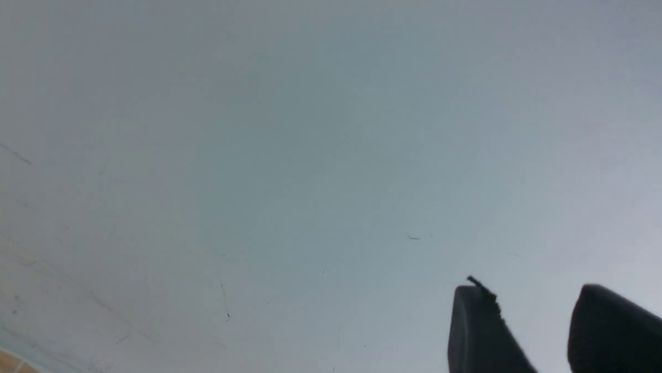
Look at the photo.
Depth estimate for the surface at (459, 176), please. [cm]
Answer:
77.1
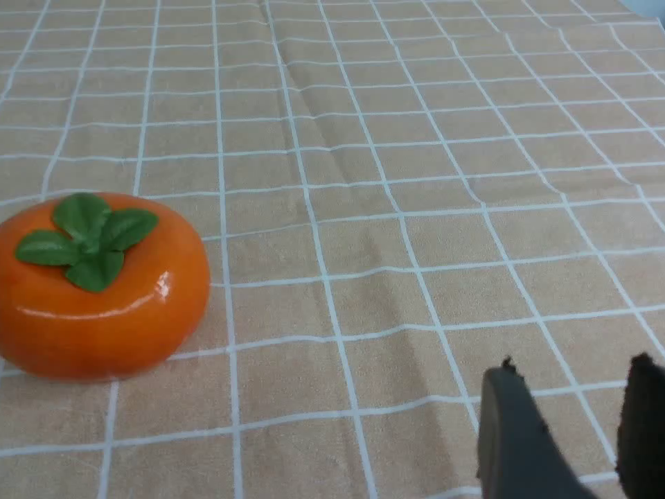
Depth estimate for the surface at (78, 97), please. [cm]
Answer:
43.7
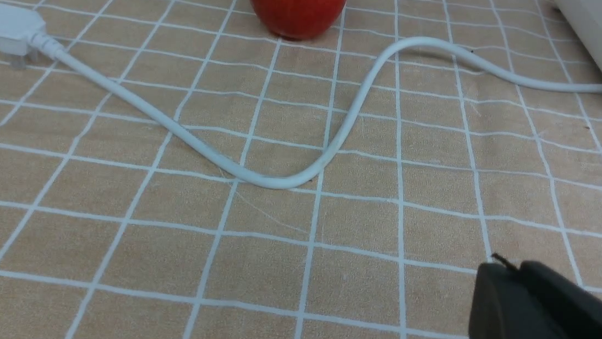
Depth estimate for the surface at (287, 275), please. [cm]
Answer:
22.6
